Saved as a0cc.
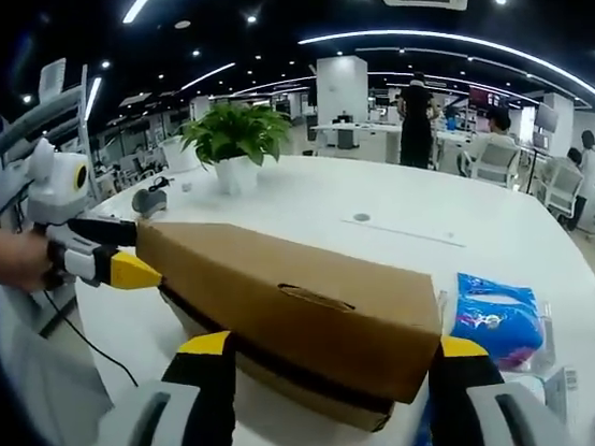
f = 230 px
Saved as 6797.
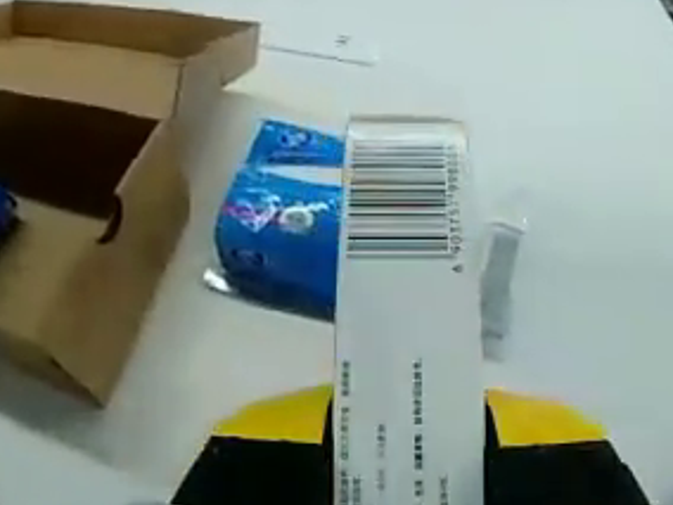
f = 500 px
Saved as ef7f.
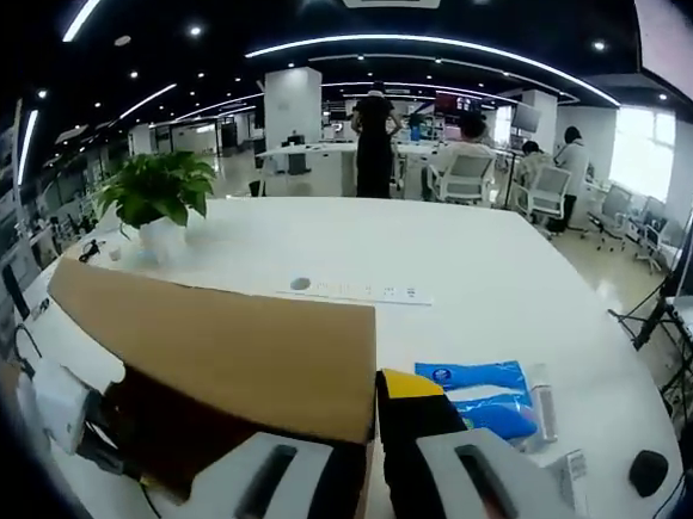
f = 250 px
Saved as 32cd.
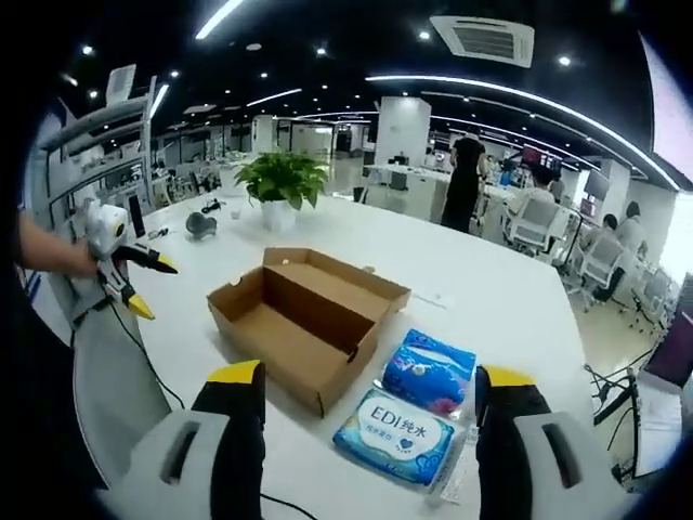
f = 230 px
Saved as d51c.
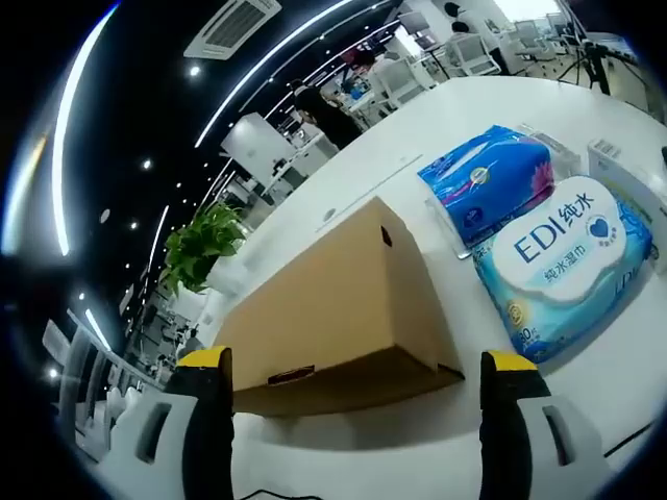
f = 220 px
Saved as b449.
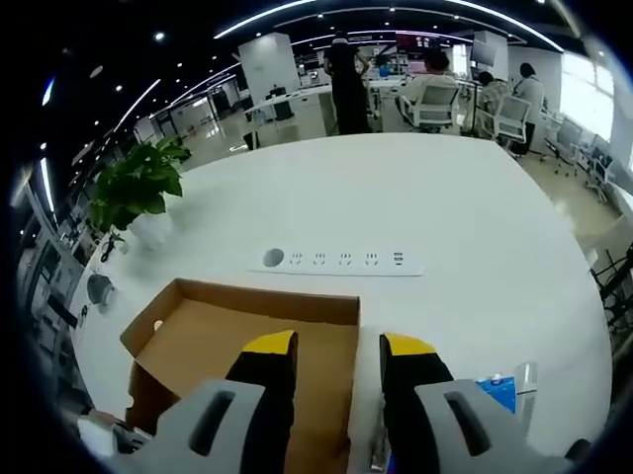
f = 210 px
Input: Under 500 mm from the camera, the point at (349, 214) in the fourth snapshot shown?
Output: No
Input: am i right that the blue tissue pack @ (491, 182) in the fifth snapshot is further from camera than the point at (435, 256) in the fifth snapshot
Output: No
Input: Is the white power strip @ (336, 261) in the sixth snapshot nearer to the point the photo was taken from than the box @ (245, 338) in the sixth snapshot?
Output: No
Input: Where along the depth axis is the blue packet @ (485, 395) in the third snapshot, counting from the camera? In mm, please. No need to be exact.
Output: 198 mm
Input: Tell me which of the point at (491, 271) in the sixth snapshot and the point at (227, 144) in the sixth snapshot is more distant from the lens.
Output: The point at (227, 144) in the sixth snapshot
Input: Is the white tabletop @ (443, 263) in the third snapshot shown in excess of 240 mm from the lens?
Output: Yes
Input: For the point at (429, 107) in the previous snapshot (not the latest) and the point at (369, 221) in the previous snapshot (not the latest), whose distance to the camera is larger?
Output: The point at (429, 107) in the previous snapshot (not the latest)
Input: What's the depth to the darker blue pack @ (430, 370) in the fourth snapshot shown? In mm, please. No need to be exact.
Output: 311 mm
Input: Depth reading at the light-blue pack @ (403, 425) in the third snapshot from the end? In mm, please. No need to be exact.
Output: 234 mm
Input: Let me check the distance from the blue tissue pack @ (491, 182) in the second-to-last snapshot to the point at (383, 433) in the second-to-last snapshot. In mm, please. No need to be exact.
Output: 242 mm
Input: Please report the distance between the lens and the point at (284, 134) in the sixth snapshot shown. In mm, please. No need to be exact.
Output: 3414 mm
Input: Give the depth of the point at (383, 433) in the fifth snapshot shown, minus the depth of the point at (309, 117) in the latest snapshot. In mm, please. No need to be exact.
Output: -2454 mm
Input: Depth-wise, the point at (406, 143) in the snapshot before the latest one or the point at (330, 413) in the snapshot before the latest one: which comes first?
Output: The point at (330, 413) in the snapshot before the latest one
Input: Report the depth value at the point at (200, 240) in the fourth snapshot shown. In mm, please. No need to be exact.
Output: 757 mm
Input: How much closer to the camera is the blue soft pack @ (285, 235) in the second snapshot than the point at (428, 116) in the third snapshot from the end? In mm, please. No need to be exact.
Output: 4714 mm
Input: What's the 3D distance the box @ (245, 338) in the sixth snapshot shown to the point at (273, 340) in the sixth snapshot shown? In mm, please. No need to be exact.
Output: 169 mm
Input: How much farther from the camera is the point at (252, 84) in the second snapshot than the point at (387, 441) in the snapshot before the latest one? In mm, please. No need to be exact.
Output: 308 mm
